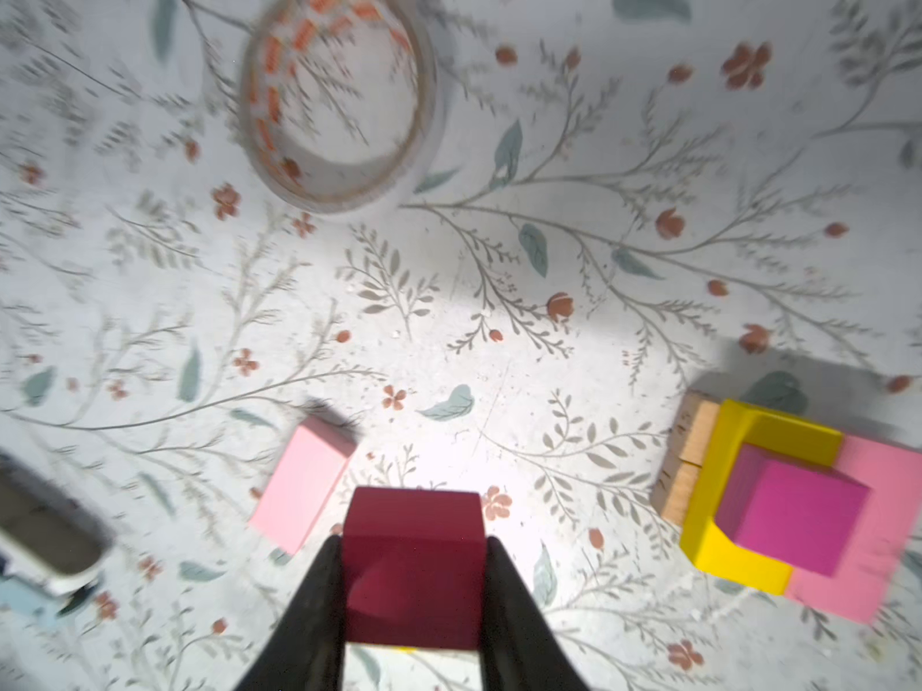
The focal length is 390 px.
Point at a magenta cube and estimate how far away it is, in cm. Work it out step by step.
Pixel: (789, 507)
Opposite edges: (772, 558), (806, 463)
Apparent size = √((806 − 772)² + (558 − 463)²) = 101 px
Physical size ≈ 3.1 cm
Distance from the camera = focal length × physical size / apparent size = 390 × 3.1 / 101 = 12.0 cm
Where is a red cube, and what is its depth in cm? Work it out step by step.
Pixel: (413, 534)
Opposite edges: (343, 564), (483, 572)
Apparent size = √((483 − 343)² + (572 − 564)²) = 140 px
Physical size ≈ 2.9 cm
Distance from the camera = focal length × physical size / apparent size = 390 × 2.9 / 140 = 8.1 cm
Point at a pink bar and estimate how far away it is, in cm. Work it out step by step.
Pixel: (317, 452)
Opposite edges: (270, 540), (331, 427)
Apparent size = √((331 − 270)² + (540 − 427)²) = 128 px
Physical size ≈ 6.3 cm
Distance from the camera = focal length × physical size / apparent size = 390 × 6.3 / 128 = 19.2 cm
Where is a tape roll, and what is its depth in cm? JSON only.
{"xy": [340, 94], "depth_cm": 18.5}
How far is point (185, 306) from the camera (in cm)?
21.4
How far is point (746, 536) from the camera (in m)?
0.13
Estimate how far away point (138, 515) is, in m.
0.23
